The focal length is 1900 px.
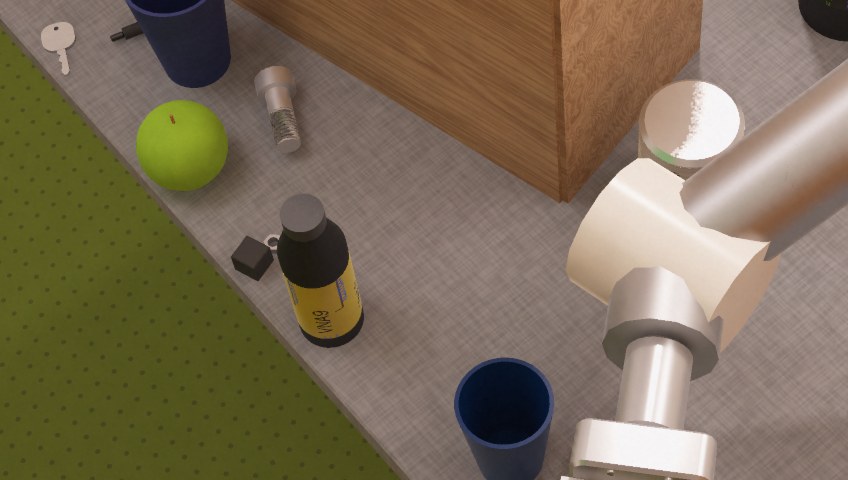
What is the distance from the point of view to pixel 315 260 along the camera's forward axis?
1291mm

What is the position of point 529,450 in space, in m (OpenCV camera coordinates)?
(0.070, 0.139, 1.258)

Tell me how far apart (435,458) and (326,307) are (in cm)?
13.2

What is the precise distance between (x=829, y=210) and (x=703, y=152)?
15.5 centimetres

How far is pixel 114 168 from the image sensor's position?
102.69 inches

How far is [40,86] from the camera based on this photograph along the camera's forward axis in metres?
2.688

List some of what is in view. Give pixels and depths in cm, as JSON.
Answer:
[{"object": "plug", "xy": [127, 32], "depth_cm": 154.0}, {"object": "bolt", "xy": [279, 105], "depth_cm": 147.3}]

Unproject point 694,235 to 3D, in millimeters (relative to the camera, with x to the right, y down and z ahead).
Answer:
(168, -3, 1181)

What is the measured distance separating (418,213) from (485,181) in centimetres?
5.7

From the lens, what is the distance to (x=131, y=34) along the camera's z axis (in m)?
1.542

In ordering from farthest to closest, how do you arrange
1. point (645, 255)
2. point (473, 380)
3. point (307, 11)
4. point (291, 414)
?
point (291, 414)
point (307, 11)
point (473, 380)
point (645, 255)

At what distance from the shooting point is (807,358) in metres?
1.356

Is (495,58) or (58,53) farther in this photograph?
(58,53)

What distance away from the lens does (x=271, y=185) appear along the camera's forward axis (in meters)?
1.467

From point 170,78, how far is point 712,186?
0.518 m

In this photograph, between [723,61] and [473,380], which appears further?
[723,61]

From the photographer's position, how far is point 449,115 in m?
1.448

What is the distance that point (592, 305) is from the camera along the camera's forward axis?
4.566 ft
